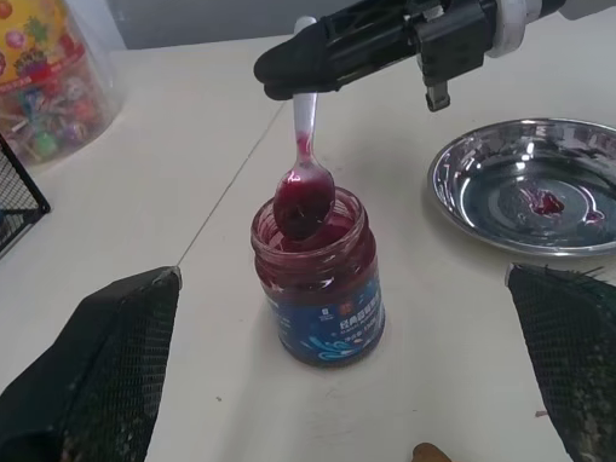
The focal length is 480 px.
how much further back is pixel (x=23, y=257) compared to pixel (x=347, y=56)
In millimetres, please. 187 millimetres
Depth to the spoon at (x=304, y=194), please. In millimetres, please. 213 millimetres
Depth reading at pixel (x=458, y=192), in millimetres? 330 millimetres
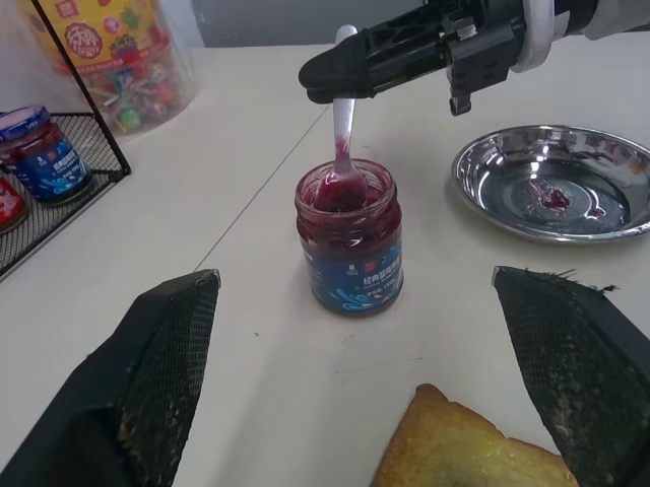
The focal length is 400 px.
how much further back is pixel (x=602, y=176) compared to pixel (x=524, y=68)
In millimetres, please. 107 millimetres
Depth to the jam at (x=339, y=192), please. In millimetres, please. 226 millimetres
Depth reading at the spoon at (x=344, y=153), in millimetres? 221 millimetres
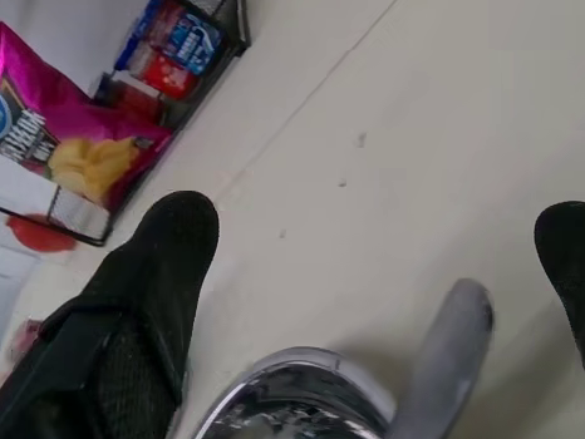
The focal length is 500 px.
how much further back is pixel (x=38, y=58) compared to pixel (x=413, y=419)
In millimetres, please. 443 millimetres
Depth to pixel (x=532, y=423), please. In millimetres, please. 116 millimetres
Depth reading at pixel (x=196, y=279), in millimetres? 95 millimetres
